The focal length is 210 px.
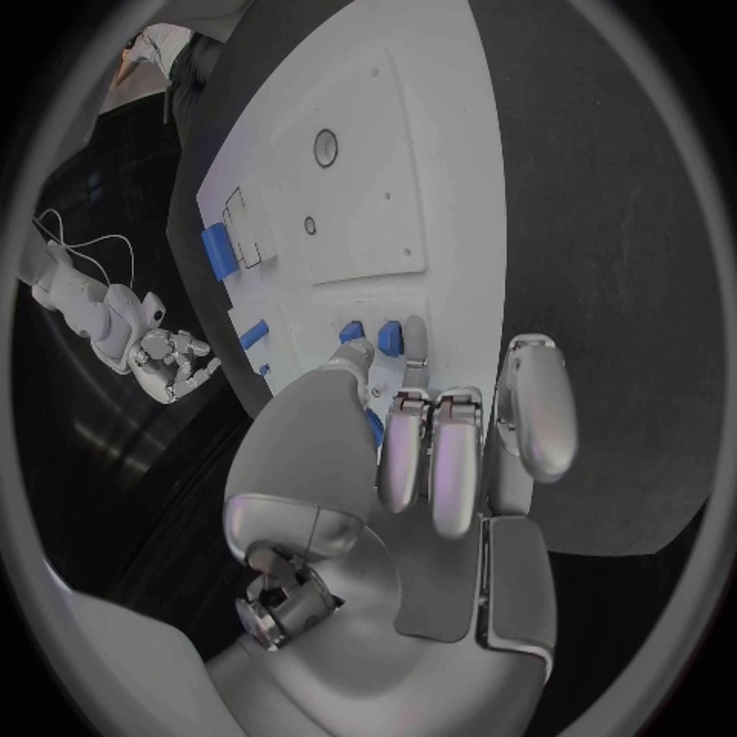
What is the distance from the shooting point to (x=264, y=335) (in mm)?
250

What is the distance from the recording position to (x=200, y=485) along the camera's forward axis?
2.569ft

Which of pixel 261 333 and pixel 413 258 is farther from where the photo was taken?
pixel 261 333

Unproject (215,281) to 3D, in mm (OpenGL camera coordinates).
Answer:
(-273, 124, -294)

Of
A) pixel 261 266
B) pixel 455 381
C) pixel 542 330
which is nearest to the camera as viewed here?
pixel 542 330

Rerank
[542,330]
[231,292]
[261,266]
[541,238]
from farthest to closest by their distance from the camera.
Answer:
[231,292] > [261,266] > [542,330] > [541,238]

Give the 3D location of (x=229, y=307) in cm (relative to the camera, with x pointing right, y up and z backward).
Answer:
(-24.5, 8.6, -30.7)

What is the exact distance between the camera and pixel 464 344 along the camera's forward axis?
0.428 ft

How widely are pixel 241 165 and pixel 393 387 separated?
23.6 centimetres

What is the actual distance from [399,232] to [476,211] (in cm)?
4.5

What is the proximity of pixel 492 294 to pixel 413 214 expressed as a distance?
0.059 metres

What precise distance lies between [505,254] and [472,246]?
0.77 inches

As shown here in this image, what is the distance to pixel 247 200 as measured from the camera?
0.144 m

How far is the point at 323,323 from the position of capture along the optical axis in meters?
0.183

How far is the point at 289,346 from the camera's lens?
0.777ft

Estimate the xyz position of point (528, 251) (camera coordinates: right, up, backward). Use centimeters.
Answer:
(8.8, 5.2, -8.6)

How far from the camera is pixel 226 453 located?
2.962 feet

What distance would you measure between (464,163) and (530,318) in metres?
0.082

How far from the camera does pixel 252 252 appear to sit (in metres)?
0.169

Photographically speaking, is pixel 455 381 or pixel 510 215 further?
pixel 455 381

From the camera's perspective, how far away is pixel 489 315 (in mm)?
112

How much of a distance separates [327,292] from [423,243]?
0.301ft

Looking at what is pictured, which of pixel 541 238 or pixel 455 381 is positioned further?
pixel 455 381
